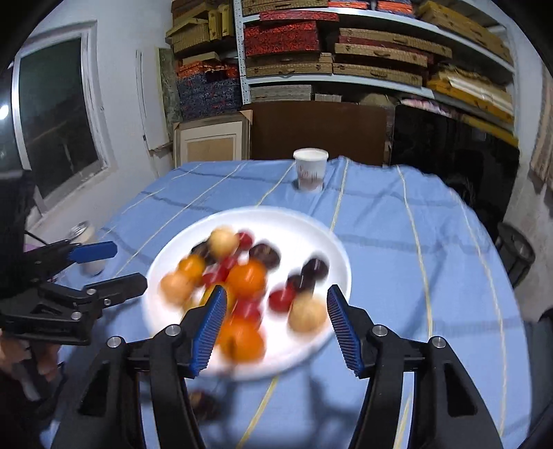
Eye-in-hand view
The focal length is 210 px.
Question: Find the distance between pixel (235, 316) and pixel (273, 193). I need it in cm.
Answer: Approximately 31.7cm.

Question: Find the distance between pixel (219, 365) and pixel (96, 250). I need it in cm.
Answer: Approximately 17.4cm.

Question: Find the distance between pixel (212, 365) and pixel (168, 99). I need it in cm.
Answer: Approximately 176.0cm.

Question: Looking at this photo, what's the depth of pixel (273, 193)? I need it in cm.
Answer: Approximately 46.5cm.

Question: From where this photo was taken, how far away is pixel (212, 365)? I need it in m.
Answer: Approximately 0.157m.

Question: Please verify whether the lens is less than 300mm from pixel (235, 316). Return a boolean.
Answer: True

